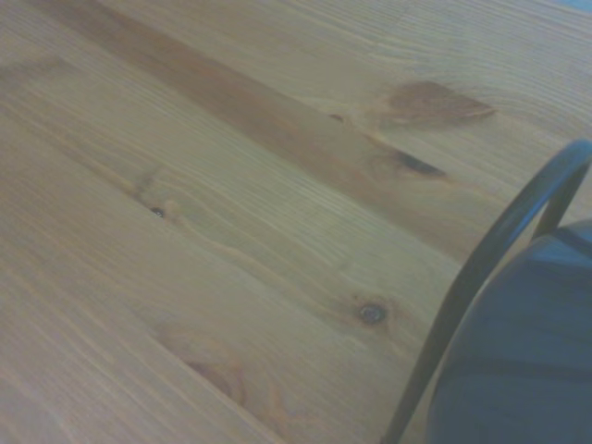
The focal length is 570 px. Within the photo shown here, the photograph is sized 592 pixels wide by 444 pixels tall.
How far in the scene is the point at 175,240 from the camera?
261 mm

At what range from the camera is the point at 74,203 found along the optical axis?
277 millimetres

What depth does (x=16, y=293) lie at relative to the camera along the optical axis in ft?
0.84

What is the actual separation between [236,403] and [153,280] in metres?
0.07

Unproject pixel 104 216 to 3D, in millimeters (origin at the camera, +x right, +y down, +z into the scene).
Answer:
(-90, -4, 272)

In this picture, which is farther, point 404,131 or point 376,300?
point 404,131

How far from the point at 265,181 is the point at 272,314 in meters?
0.07

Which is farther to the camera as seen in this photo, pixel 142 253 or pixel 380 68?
pixel 380 68

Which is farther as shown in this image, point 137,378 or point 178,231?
point 178,231

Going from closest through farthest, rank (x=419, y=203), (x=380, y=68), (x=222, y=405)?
1. (x=222, y=405)
2. (x=419, y=203)
3. (x=380, y=68)

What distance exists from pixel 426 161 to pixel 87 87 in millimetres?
189

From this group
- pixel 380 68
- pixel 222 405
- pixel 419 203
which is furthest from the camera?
pixel 380 68

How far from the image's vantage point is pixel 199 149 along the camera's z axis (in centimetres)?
28.7

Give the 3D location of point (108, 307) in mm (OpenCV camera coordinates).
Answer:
(-80, 36, 247)

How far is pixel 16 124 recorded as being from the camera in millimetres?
309

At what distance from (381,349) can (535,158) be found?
0.12 m

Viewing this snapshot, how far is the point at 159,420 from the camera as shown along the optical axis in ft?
0.72

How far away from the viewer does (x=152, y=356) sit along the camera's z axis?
23.4cm

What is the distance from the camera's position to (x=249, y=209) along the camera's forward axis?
0.871ft

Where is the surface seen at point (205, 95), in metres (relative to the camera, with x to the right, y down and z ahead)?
(-0.047, -0.069, 0.305)

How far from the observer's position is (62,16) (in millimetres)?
351

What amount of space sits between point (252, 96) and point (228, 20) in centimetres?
6.2

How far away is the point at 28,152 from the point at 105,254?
0.08 m
